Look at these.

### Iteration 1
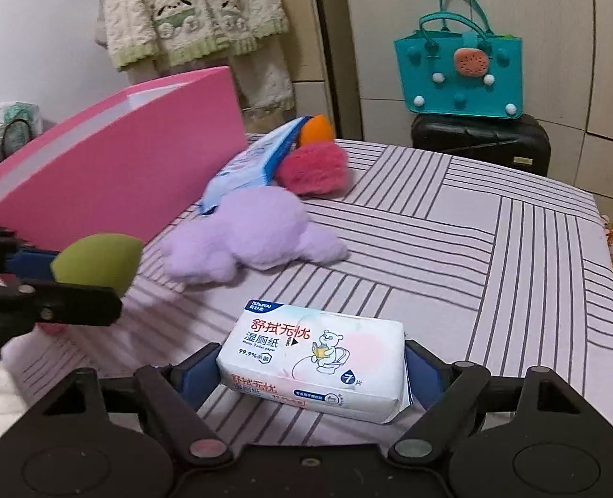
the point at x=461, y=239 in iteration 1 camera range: 8.9 inches

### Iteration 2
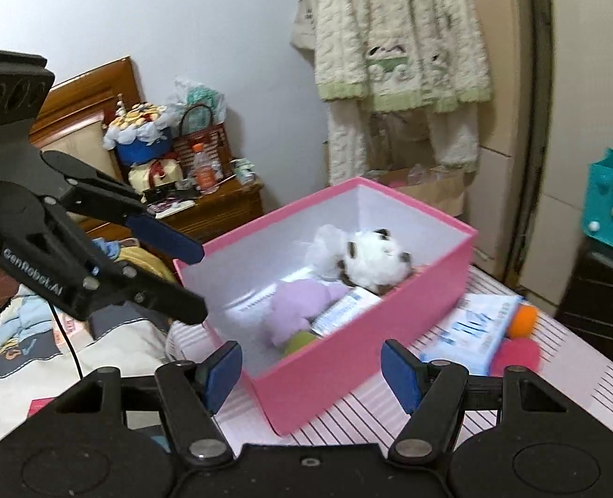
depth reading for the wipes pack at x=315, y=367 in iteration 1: 4.9 inches
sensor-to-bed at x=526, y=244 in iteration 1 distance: 8.3 inches
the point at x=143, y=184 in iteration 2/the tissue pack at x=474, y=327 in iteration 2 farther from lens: the point at x=143, y=184 in iteration 2
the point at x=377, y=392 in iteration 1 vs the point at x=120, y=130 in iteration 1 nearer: the point at x=377, y=392 in iteration 1
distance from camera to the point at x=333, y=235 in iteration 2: 17.8 inches
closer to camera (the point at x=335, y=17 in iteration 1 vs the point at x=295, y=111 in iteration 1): the point at x=335, y=17 in iteration 1
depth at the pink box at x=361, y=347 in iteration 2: 12.0 inches
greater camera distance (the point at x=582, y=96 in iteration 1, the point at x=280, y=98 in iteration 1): the point at x=280, y=98 in iteration 1
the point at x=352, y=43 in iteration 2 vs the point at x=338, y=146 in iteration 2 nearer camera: the point at x=352, y=43 in iteration 2
